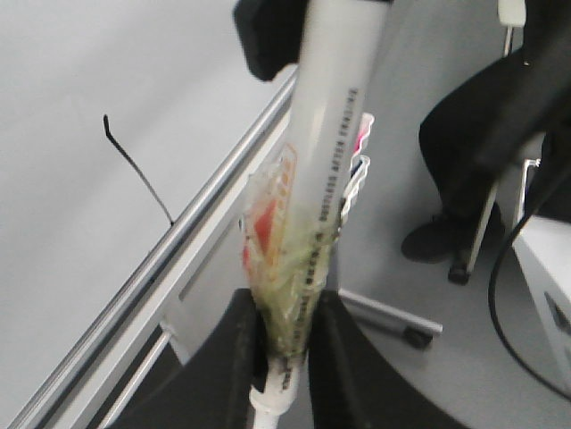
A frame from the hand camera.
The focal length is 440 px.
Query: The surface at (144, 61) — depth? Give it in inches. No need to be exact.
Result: 12 in.
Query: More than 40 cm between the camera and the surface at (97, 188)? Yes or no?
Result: No.
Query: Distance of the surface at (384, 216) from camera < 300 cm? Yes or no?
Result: Yes.
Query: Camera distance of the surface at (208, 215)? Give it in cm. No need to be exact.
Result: 45 cm.
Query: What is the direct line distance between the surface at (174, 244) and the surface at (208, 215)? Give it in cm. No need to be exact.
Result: 6 cm.
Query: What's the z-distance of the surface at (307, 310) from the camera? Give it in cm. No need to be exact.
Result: 9 cm.
